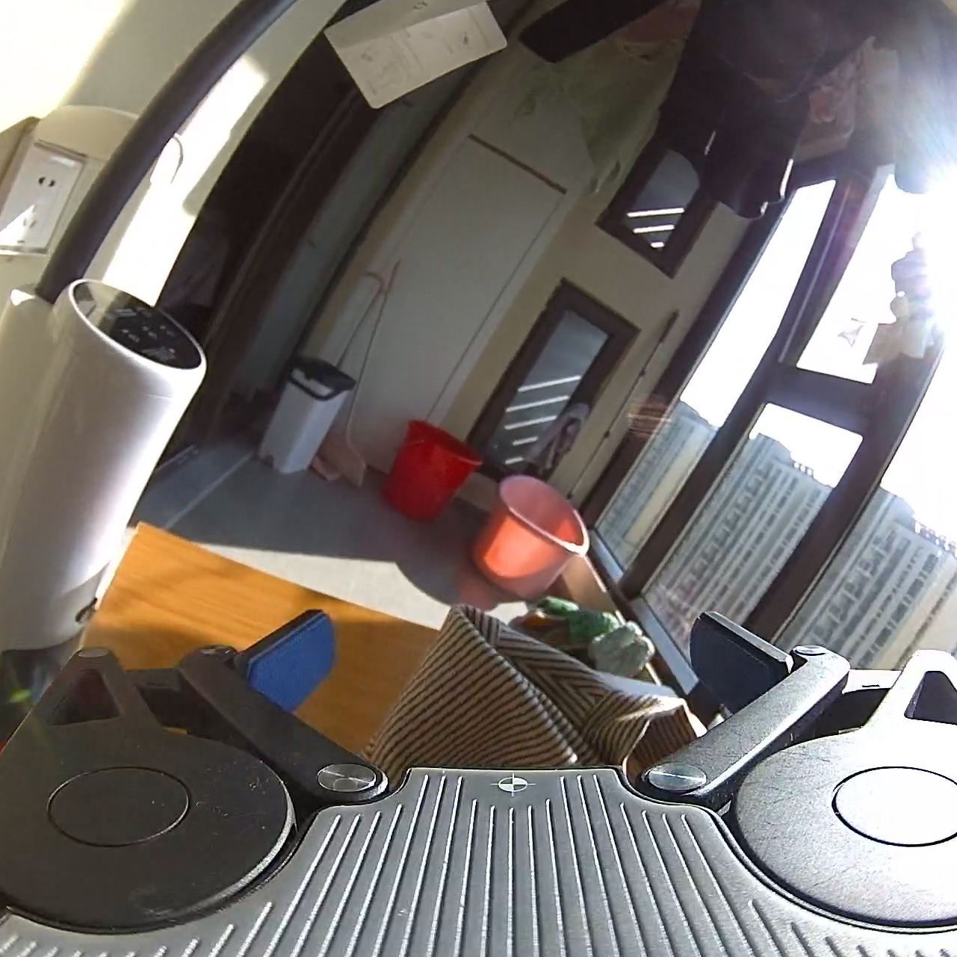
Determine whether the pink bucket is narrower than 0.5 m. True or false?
true
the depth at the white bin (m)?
~1.97 m
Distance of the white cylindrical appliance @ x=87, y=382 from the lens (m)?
~0.23 m
